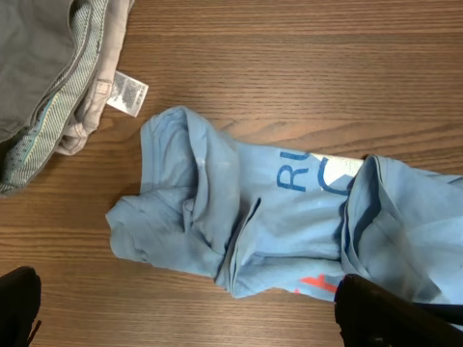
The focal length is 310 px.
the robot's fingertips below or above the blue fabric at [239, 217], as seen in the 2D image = below
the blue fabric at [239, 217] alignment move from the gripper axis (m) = right 0.047 and down 0.094
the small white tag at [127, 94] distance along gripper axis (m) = 0.267
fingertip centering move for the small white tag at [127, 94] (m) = left 0.067 and up 0.001
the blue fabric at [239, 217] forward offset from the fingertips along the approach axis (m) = 0.176
